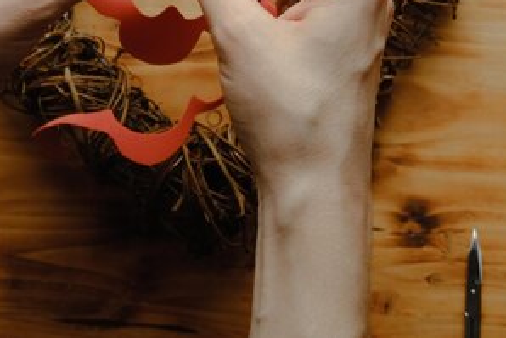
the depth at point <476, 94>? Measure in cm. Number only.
89
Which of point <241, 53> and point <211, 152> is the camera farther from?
point <211, 152>
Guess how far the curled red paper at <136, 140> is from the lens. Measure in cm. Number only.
79
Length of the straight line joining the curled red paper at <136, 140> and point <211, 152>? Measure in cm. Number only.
6
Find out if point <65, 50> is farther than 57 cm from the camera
yes
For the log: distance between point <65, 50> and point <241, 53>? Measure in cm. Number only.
18
